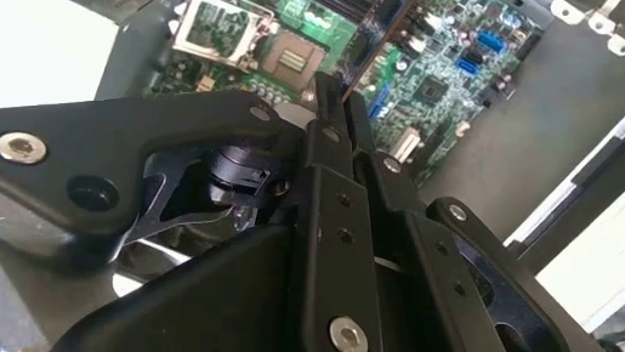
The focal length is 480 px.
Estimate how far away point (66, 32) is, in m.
0.226
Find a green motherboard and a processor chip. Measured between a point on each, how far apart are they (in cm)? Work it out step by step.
Green motherboard: pixel (273, 16), depth: about 36.5 cm
Processor chip: pixel (291, 60), depth: about 38.1 cm
Difference in the image plane: about 3.4 cm
Depth difference = 38.1 - 36.5 = 1.6 cm
Total distance = sqrt(difference in the image plane^2 + depth difference^2) = sqrt(3.4^2 + 1.6^2) = 3.8 cm
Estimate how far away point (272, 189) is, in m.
0.114
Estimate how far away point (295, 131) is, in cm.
12.2
